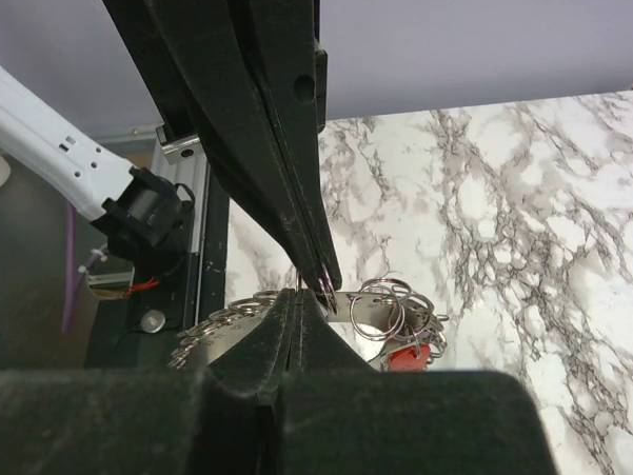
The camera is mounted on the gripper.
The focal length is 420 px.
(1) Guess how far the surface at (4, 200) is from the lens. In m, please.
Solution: roughly 0.638 metres
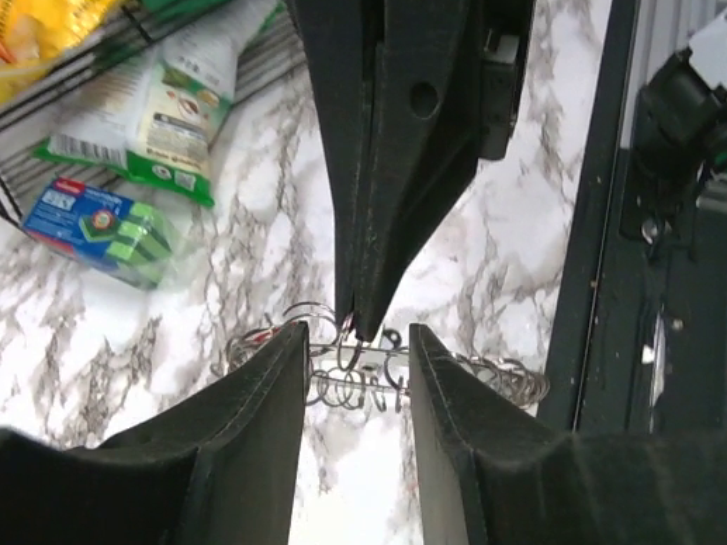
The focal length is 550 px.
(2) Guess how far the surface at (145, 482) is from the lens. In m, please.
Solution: roughly 0.050 metres
